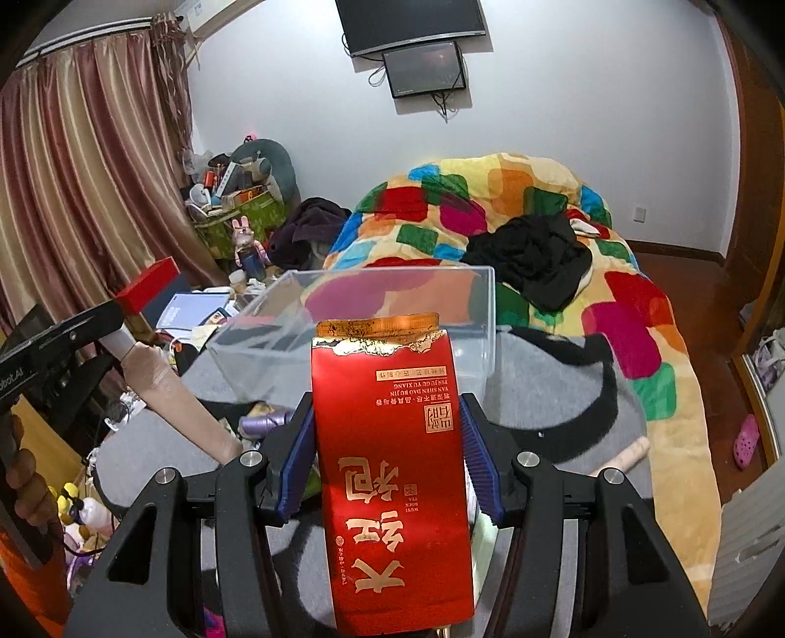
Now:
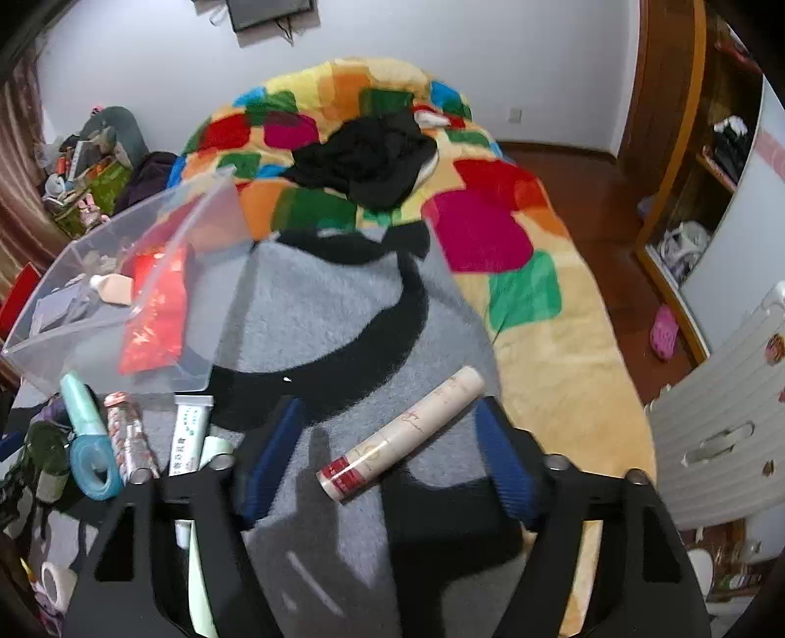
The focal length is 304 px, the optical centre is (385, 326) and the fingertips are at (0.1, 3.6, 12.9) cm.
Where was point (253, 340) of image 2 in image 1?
[509, 405]
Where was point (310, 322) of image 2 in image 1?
[549, 399]
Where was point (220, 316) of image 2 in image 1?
[476, 383]
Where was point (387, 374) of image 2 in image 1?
[599, 437]
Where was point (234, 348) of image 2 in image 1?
[494, 408]
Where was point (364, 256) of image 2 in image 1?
[578, 360]
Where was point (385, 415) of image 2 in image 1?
[599, 459]
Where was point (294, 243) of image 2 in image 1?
[532, 341]
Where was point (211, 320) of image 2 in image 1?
[468, 384]
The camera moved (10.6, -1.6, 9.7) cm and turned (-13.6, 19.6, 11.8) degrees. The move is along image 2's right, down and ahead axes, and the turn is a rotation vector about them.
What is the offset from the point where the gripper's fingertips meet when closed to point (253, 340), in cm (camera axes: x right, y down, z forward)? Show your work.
In image 1: (509, 405)
Lens distortion: too large to triangulate
Depth by eye ≈ 17.5 cm
Right of the camera ≈ -8.1 cm
Down from the camera ≈ 0.9 cm
Offset = (right, down, depth) - fingertips = (-8.1, 0.9, 17.5) - (0.1, 3.6, 12.9) = (-8.2, -2.7, 4.6) cm
Is that point where the fingertips would close? no
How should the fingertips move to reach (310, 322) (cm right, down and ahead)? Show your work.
In image 1: (549, 399)
Lens distortion: too large to triangulate
Depth by eye ≈ 17.7 cm
Right of the camera = (x - centre x) × depth / focal length = (310 - 385) × 17.7 / 304 = -4.4 cm
Down from the camera = (y - centre y) × depth / focal length = (322 - 326) × 17.7 / 304 = -0.2 cm
Offset = (right, down, depth) - fingertips = (-4.4, -0.2, 17.7) - (0.1, 3.6, 12.9) = (-4.5, -3.8, 4.8) cm
Is that point where the fingertips would close? no
